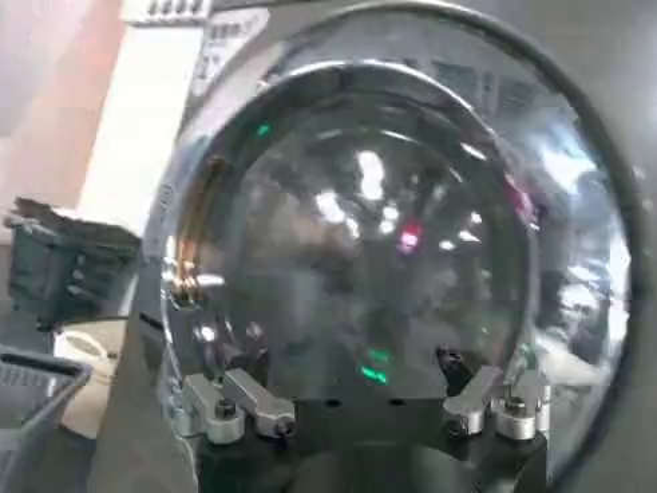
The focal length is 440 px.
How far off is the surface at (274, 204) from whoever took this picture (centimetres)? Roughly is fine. Somewhere near 52cm.
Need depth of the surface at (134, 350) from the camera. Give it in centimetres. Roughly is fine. 61cm or so.
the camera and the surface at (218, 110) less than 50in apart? Yep
